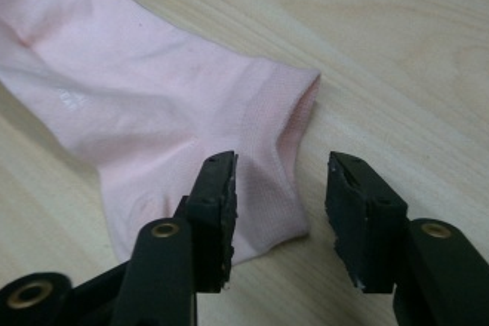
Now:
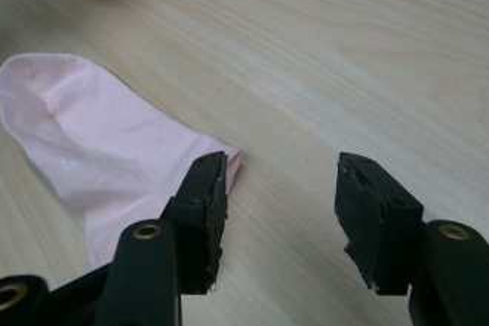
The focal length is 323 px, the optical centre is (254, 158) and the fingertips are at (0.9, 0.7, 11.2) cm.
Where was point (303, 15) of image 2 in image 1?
out of view
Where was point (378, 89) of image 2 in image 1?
[332, 55]
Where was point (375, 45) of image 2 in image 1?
out of view
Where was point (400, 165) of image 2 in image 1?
[363, 152]
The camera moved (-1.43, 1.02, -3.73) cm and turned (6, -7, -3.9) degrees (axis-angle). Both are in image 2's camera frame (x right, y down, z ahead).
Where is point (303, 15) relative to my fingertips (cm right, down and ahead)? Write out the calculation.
Match in image 1: out of view, so can't triangulate
Estimated depth ≈ 20.5 cm
Right of the camera = (x − centre x) × depth / focal length = (303 − 254) × 20.5 / 323 = 3.1 cm
Down from the camera = (y − centre y) × depth / focal length = (15 − 158) × 20.5 / 323 = -9.1 cm
Offset = (right, down, depth) − fingertips = (3.1, -9.1, 20.5) − (0.9, 0.7, 11.2) = (2.2, -9.8, 9.3) cm
Would closing now pinch that exact spot? no
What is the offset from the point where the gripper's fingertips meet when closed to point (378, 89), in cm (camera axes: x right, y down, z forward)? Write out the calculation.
Match in image 1: (332, 55)
Lens distortion: small
With the camera's turn undone = (332, 55) rotated by (-6, 7, 3.9) degrees = (378, 95)
Disparity in y = 95 − 89 = 6 px, too small to triangulate
Estimated depth ≈ 17.0 cm
Right of the camera = (x − centre x) × depth / focal length = (378 − 254) × 17.0 / 323 = 6.5 cm
Down from the camera = (y − centre y) × depth / focal length = (89 − 158) × 17.0 / 323 = -3.6 cm
Offset = (right, down, depth) − fingertips = (6.5, -3.6, 17.0) − (0.9, 0.7, 11.2) = (5.6, -4.3, 5.8) cm
Would closing now pinch that exact spot? no
